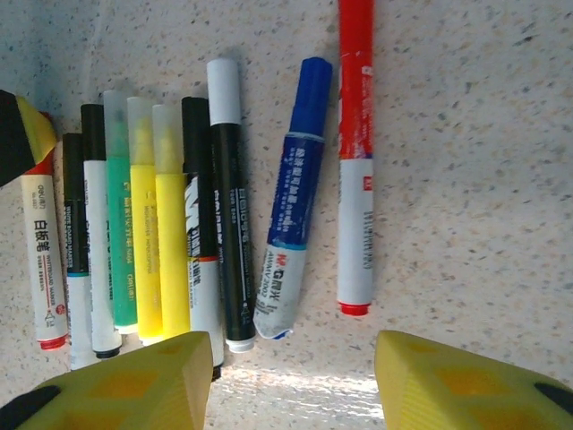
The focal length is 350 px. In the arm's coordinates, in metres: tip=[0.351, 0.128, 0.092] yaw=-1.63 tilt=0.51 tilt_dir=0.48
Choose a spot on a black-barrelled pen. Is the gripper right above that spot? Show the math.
Black-barrelled pen: at (233, 232)
Spot straight below the gripper: (334, 291)
Offset right in the picture: about -0.049 m
Offset up in the picture: about 0.026 m
Picture right, in the arm's axes = (cos(yaw), sin(yaw)) = (cos(-1.63), sin(-1.63)) = (-0.059, -0.998)
Picture up, in the arm's axes = (-sin(yaw), cos(yaw)) = (0.998, -0.059)
Move = offset right * picture right + offset up * picture up = -0.049 * (-0.059, -0.998) + 0.026 * (0.998, -0.059) = (0.029, 0.047) m
Target = tip + move = (0.351, 0.128) + (0.029, 0.047) = (0.380, 0.175) m
Distance to move = sqrt(0.029^2 + 0.047^2) = 0.055 m
Lined up (within 0.02 m)? 0.055 >= 0.02, so no
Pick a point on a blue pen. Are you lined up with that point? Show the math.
Blue pen: at (290, 223)
Spot straight below the gripper: (334, 291)
Offset right in the picture: about -0.019 m
Offset up in the picture: about 0.031 m
Picture right, in the arm's axes = (cos(yaw), sin(yaw)) = (cos(-1.63), sin(-1.63)) = (-0.059, -0.998)
Picture up, in the arm's axes = (-sin(yaw), cos(yaw)) = (0.998, -0.059)
Move = offset right * picture right + offset up * picture up = -0.019 * (-0.059, -0.998) + 0.031 * (0.998, -0.059) = (0.032, 0.017) m
Target = tip + move = (0.351, 0.128) + (0.032, 0.017) = (0.383, 0.145) m
Distance to move = sqrt(0.032^2 + 0.017^2) = 0.036 m
Lined up (within 0.02 m)? 0.036 >= 0.02, so no
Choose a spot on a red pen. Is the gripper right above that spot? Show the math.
Red pen: at (356, 179)
Spot straight below the gripper: (334, 291)
Offset right in the picture: about 0.010 m
Offset up in the picture: about 0.050 m
Picture right, in the arm's axes = (cos(yaw), sin(yaw)) = (cos(-1.63), sin(-1.63)) = (-0.059, -0.998)
Picture up, in the arm's axes = (-sin(yaw), cos(yaw)) = (0.998, -0.059)
Move = offset right * picture right + offset up * picture up = 0.010 * (-0.059, -0.998) + 0.050 * (0.998, -0.059) = (0.049, -0.013) m
Target = tip + move = (0.351, 0.128) + (0.049, -0.013) = (0.400, 0.115) m
Distance to move = sqrt(0.049^2 + (-0.013)^2) = 0.051 m
Lined up (within 0.02 m)? 0.051 >= 0.02, so no
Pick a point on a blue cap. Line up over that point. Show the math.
Blue cap: at (312, 94)
Spot straight below the gripper: (334, 291)
Offset right in the picture: about -0.008 m
Offset up in the picture: about 0.088 m
Picture right, in the arm's axes = (cos(yaw), sin(yaw)) = (cos(-1.63), sin(-1.63)) = (-0.059, -0.998)
Picture up, in the arm's axes = (-sin(yaw), cos(yaw)) = (0.998, -0.059)
Move = offset right * picture right + offset up * picture up = -0.008 * (-0.059, -0.998) + 0.088 * (0.998, -0.059) = (0.088, 0.003) m
Target = tip + move = (0.351, 0.128) + (0.088, 0.003) = (0.439, 0.131) m
Distance to move = sqrt(0.088^2 + 0.003^2) = 0.088 m
Lined up to begin with (within 0.02 m)? 0.088 >= 0.02, so no
